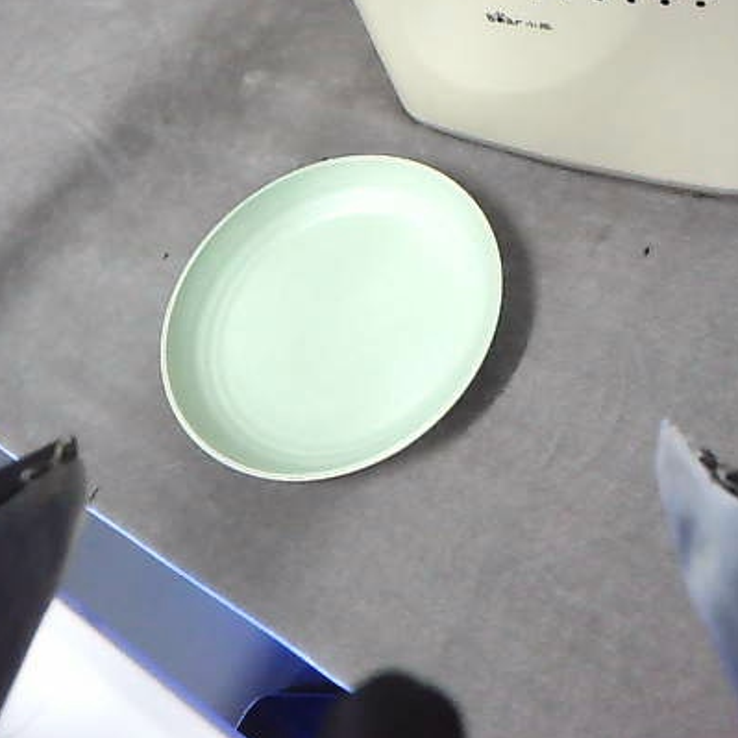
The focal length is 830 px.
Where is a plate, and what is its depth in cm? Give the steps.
Pixel: (330, 324)
Endpoints: (203, 447), (461, 189)
Size in the image = sqrt((461 - 203)**2 + (447 - 189)**2) = 365 px
True size ~ 19.6 cm
Depth = focal length * true size / size in the image = 830 * 19.6 / 365 = 44.6 cm
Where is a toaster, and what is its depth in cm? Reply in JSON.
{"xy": [653, 19], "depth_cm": 33.0}
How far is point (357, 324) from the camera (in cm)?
46.1
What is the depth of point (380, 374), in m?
0.440
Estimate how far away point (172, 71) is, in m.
0.637
